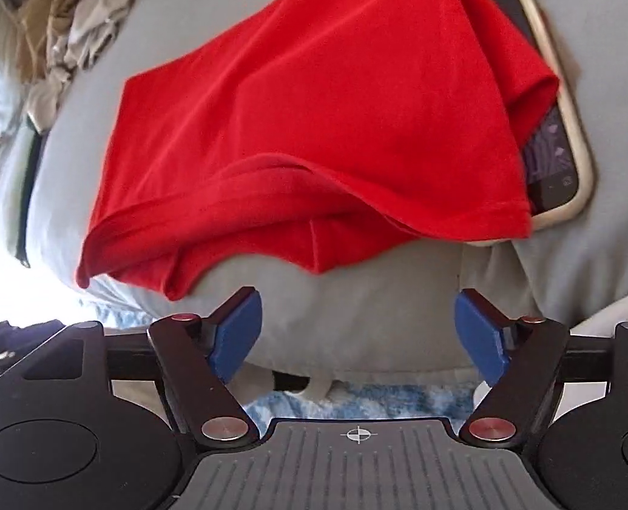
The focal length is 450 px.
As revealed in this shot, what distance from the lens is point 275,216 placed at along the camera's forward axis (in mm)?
287

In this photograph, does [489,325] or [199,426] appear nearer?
[199,426]

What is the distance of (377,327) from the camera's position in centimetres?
26.2

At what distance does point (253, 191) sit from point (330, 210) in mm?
66

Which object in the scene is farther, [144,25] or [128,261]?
[144,25]

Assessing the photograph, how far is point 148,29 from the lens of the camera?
54.3cm

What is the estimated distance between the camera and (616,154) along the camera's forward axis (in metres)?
0.160

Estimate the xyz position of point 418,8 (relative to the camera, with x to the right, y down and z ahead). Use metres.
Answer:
(0.060, -0.147, 0.237)

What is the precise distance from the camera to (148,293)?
0.390 meters

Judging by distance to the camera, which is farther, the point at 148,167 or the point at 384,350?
the point at 148,167

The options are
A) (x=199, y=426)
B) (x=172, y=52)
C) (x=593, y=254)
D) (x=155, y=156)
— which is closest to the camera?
(x=199, y=426)

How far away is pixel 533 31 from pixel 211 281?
27.2cm

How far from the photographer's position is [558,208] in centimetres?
18.3

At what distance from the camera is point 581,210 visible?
17.9cm

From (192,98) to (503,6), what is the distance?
0.289 metres

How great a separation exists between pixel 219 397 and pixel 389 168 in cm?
19.2

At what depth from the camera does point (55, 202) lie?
1.910ft

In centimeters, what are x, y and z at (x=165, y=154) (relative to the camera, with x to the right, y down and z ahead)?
(-13.5, -8.7, 38.5)

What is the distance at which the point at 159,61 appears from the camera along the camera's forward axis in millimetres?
494

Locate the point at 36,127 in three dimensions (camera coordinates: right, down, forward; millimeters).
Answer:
(-576, -237, 772)

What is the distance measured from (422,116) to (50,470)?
9.11 inches

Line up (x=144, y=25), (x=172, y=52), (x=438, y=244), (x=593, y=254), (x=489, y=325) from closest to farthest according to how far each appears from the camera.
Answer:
(x=489, y=325) < (x=593, y=254) < (x=438, y=244) < (x=172, y=52) < (x=144, y=25)

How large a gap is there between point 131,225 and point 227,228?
0.118 meters
